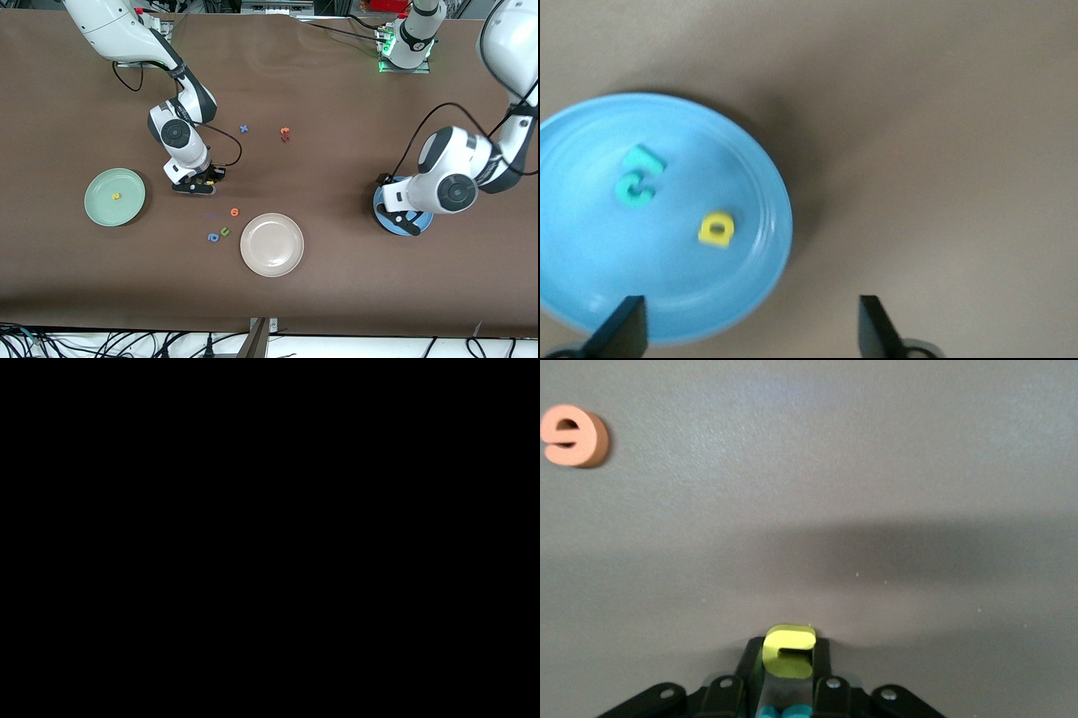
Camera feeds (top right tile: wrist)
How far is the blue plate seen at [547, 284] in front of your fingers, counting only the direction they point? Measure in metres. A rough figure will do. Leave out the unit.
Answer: 0.11
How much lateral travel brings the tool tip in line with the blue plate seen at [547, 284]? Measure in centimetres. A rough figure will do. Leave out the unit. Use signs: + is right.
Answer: -16
